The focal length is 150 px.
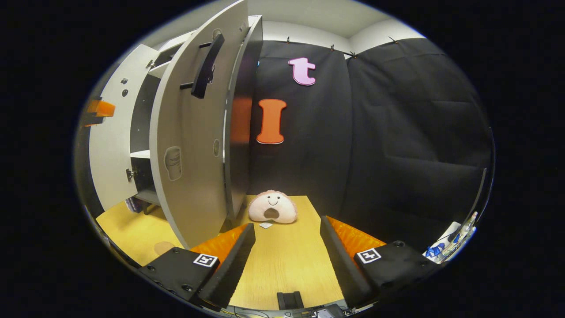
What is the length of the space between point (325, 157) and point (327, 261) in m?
0.721

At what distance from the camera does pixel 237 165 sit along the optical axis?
48.2 cm

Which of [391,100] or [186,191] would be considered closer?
[186,191]

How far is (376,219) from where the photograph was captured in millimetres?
734

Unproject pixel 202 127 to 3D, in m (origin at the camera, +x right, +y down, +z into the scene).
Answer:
(-0.156, -0.076, 0.231)

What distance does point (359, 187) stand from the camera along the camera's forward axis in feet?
2.894

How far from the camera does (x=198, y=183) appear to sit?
0.751 ft

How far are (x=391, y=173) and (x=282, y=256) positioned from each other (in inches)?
30.70

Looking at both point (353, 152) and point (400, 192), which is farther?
point (353, 152)

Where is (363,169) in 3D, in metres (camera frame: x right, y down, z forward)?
(0.544, 0.056, 0.854)

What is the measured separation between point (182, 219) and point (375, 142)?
1.004 metres

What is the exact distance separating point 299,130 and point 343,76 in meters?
0.653

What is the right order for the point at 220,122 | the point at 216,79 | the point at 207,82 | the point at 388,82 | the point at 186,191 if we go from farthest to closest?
the point at 388,82
the point at 220,122
the point at 216,79
the point at 186,191
the point at 207,82

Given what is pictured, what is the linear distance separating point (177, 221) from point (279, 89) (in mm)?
918

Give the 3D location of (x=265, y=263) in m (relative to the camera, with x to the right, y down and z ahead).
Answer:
(-0.061, 0.364, 0.340)

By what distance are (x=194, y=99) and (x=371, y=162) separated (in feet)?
3.166

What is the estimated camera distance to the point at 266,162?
2.852ft

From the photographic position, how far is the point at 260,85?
770mm

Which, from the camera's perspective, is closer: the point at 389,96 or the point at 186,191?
the point at 186,191

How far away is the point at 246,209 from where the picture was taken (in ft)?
2.293

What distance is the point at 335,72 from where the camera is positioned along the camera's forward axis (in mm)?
837

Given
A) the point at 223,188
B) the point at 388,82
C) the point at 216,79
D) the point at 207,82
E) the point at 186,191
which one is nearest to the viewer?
the point at 207,82

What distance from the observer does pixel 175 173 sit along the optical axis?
0.153 m
